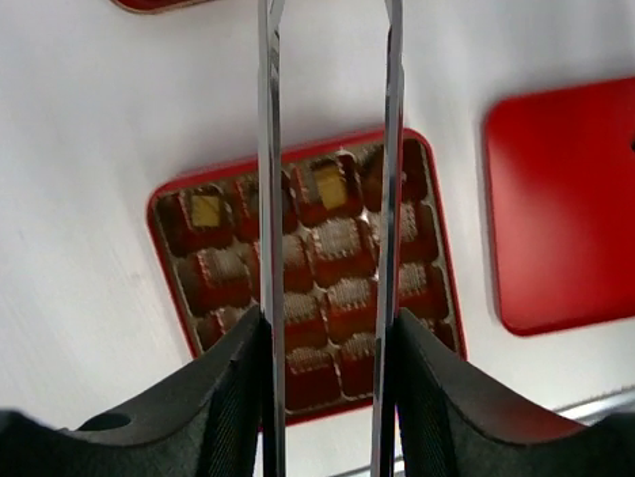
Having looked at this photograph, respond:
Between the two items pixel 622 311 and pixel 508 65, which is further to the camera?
pixel 622 311

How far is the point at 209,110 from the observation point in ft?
1.22

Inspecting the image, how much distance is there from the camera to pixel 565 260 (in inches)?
15.99

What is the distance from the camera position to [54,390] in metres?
0.42

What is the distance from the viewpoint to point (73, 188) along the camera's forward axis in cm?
38.2

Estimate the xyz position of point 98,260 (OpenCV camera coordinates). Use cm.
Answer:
(-16.0, 1.6, 39.5)

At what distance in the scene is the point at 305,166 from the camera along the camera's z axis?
1.148ft

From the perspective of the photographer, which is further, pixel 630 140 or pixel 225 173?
pixel 630 140

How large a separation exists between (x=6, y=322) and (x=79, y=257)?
7.8 centimetres

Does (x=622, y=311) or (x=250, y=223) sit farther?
(x=622, y=311)

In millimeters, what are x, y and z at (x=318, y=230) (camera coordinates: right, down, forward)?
(1, -5, 360)

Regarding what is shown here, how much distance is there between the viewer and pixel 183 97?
0.37m

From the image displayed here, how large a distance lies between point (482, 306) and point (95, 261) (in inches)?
11.65

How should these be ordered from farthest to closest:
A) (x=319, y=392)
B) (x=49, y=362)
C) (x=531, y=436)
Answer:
(x=49, y=362), (x=319, y=392), (x=531, y=436)

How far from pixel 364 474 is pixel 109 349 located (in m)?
0.24

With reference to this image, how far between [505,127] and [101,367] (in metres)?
0.35

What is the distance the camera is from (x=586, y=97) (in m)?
0.38

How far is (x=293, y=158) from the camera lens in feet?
1.08

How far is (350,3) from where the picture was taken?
357mm

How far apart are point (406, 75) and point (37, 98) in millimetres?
250

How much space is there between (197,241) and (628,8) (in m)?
0.34

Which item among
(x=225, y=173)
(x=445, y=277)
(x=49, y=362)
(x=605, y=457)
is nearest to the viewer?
(x=605, y=457)

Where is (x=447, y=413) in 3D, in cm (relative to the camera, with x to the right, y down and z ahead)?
(1.9, 2.6, 7.8)
